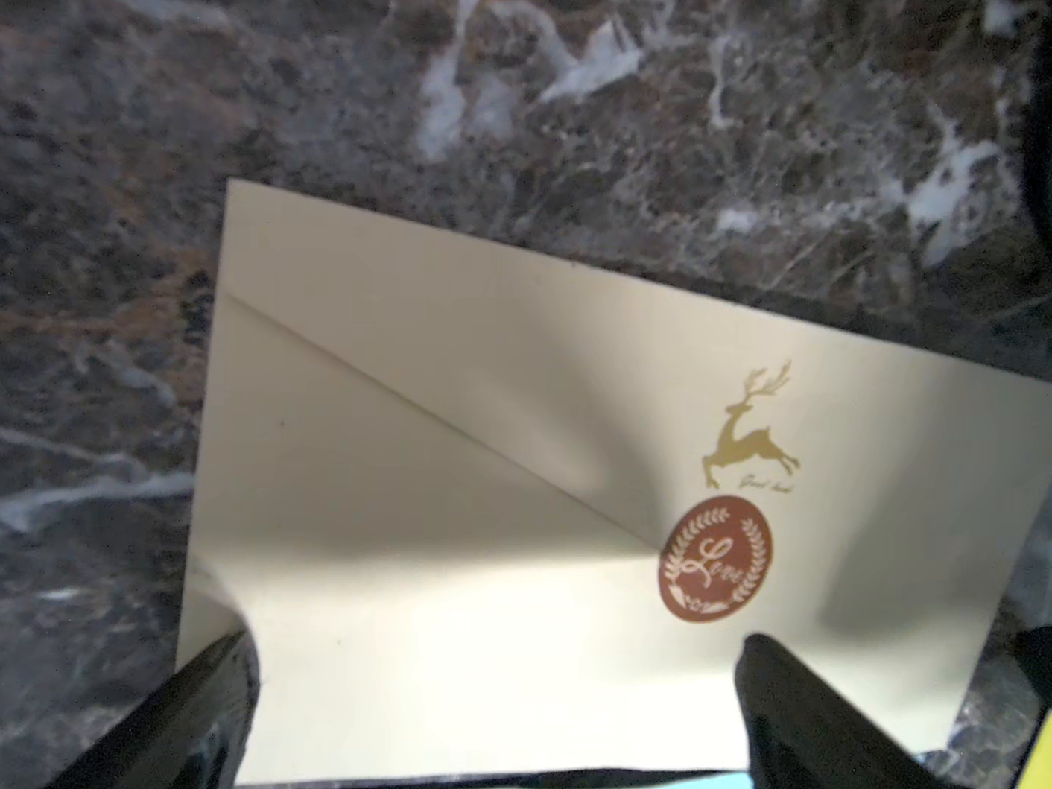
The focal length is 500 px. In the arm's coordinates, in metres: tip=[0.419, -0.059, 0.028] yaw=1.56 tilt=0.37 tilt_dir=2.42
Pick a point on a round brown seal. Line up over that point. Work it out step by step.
Round brown seal: pixel (714, 559)
Where the gripper would land: (471, 620)
Error right in the picture ≈ 0.058 m
Error up in the picture ≈ 0.005 m
Picture right, in the arm's axes = (cos(yaw), sin(yaw)) = (cos(1.56), sin(1.56)) = (0.011, 1.000)
Picture up, in the arm's axes = (-sin(yaw), cos(yaw)) = (-1.000, 0.011)
Move = error right × picture right + error up × picture up = 0.058 × (0.011, 1.000) + 0.005 × (-1.000, 0.011) = (-0.004, 0.058) m
Target = tip + move = (0.419, -0.059) + (-0.004, 0.058) = (0.415, -0.001) m
Length of the move = √((-0.004)² + 0.058²) = 0.058 m
Lined up before moving (within 0.02 m)? 0.058 ≥ 0.02, so no
